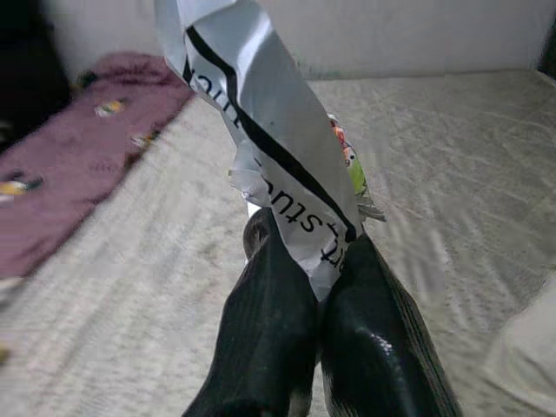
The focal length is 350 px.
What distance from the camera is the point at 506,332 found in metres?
0.441

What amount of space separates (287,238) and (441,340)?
19.56 inches

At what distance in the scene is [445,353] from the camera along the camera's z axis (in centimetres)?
46.1

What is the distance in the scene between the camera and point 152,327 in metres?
0.531

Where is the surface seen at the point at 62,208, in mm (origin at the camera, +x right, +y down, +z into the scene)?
(-472, 5, 775)

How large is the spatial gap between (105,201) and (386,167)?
649 mm

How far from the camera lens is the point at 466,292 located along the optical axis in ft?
1.750

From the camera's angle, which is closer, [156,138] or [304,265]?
[304,265]

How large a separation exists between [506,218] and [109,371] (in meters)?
0.705

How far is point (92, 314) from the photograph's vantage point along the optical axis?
0.559m

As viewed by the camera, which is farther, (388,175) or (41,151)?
(41,151)

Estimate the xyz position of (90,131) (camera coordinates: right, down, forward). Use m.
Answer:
(-0.556, -0.223, 1.051)

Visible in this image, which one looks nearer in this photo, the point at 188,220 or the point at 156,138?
the point at 188,220

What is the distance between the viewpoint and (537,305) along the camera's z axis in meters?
0.421

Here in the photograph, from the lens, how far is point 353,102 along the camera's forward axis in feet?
3.717

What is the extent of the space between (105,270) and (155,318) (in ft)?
0.528

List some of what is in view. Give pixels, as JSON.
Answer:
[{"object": "crumpled white wrapper", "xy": [261, 130]}]

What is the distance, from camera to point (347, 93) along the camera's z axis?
1190 millimetres
